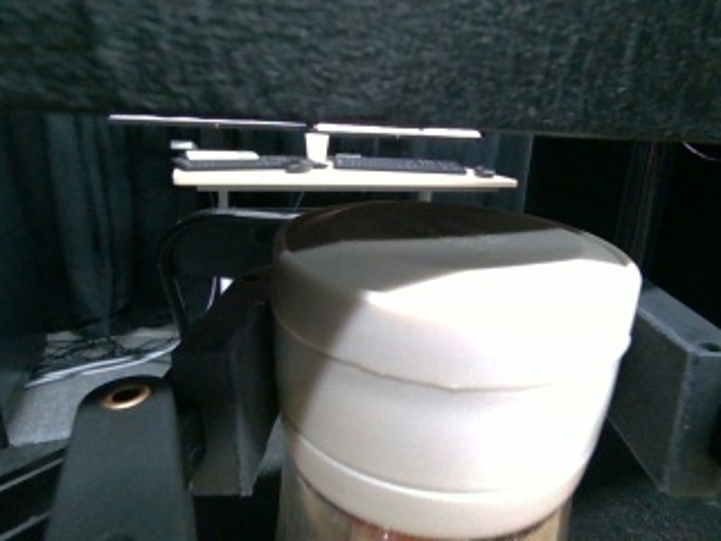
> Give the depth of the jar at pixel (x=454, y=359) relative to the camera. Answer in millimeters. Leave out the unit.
60
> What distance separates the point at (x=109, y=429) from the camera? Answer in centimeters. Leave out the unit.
6.2
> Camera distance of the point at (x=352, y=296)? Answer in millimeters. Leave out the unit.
64
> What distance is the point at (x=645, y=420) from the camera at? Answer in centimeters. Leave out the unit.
7.9
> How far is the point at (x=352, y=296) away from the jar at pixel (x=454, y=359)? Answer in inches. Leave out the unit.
0.6
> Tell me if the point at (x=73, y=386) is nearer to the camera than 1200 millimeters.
no
